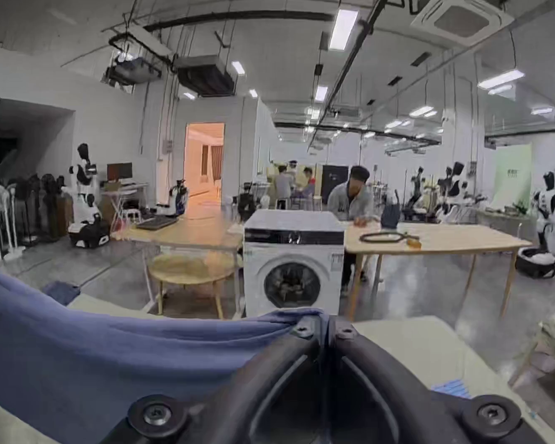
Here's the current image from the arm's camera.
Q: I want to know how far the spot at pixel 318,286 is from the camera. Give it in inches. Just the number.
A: 55.4
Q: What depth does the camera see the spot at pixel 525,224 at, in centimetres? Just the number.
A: 246.0
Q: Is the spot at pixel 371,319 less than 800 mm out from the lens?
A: no
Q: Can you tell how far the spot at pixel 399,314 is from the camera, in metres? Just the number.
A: 1.814
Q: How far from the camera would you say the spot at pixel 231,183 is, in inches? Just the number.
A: 245.2
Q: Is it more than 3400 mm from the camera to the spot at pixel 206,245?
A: no
